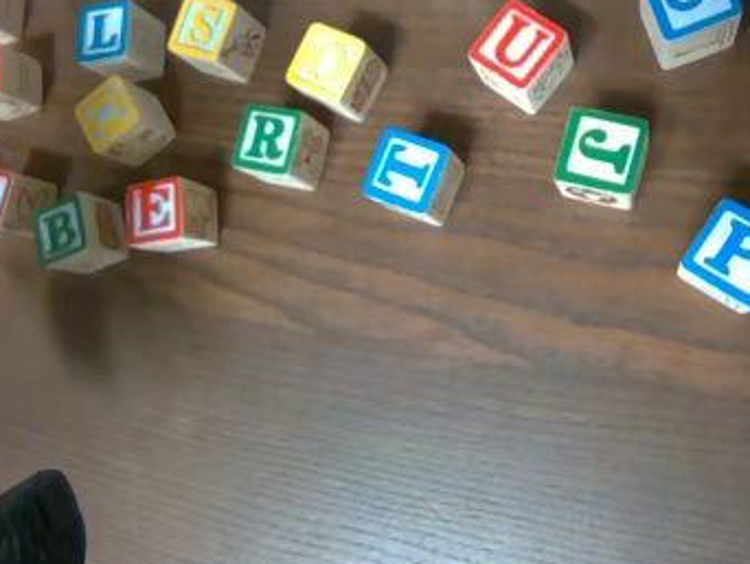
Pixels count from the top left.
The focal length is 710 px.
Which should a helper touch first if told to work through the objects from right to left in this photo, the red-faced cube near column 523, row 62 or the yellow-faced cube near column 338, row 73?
the red-faced cube
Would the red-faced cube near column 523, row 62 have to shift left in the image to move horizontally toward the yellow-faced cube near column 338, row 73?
yes
